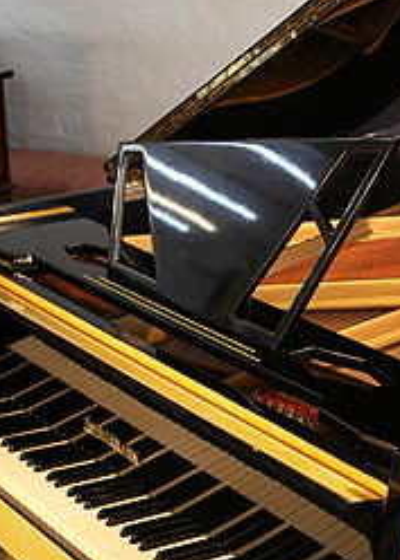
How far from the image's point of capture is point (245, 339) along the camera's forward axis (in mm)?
2147

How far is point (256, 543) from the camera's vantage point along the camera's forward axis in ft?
5.97

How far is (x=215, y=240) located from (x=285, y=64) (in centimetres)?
47

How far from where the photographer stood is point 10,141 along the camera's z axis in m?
6.99

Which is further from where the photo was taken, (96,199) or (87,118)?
(87,118)

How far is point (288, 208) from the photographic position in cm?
214

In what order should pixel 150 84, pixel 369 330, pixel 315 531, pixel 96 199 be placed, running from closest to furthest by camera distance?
pixel 315 531 < pixel 369 330 < pixel 96 199 < pixel 150 84

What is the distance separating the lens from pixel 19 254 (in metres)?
2.67

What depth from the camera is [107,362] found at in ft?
7.12

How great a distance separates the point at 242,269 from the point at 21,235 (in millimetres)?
777

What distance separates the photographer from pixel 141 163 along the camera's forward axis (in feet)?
8.64

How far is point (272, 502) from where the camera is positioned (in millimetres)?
1803

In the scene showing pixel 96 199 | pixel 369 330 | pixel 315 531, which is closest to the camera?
pixel 315 531

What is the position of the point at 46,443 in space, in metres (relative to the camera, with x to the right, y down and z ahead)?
(-0.29, 0.31, 2.30)

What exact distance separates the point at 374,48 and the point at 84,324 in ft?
2.93

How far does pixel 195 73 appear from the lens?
20.2 ft

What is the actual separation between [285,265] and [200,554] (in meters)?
1.06

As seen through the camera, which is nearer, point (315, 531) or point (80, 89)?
point (315, 531)

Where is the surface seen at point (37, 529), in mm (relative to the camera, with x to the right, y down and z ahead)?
(-279, 426, 2078)

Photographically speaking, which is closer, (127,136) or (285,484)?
(285,484)

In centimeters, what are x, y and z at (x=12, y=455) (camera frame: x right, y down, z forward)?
(-35, 33, 229)

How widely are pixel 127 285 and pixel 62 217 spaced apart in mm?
531

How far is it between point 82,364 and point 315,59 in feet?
2.76
